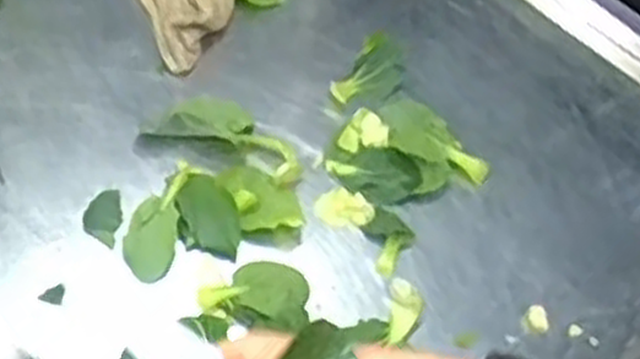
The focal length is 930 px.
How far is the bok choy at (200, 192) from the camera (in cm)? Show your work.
Endpoints: (128, 266), (293, 150)
Actual span ≈ 14.6 cm
Span in pixels = √((293 − 128)² + (266 − 150)²) = 202 px
Depth = focal length × actual span / span in pixels = 930 × 14.6 / 202 = 67.2 cm
